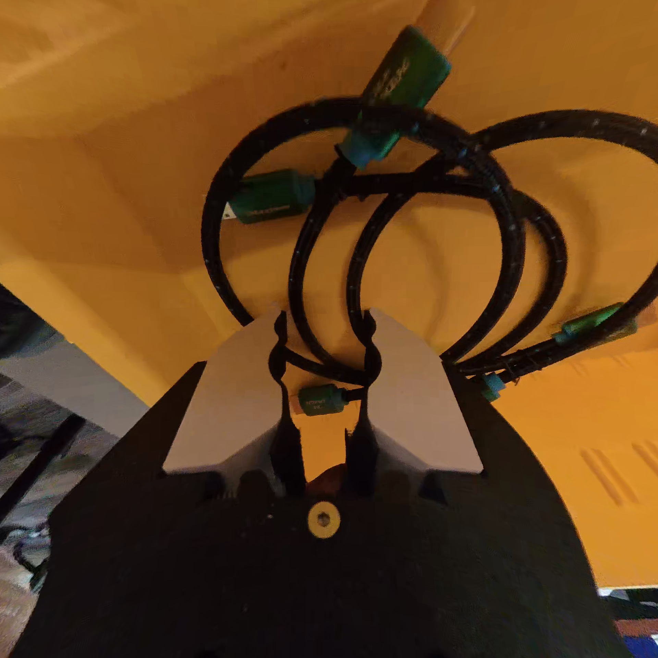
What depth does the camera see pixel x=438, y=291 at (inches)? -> About 5.6 in.
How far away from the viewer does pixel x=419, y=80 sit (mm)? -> About 68 mm.
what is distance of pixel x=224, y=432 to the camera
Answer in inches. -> About 2.7 in.
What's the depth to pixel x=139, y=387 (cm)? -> About 11.4 cm.
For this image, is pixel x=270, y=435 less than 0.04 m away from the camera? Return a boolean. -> False
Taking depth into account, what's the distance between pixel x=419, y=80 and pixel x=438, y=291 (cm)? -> About 9.2 cm.
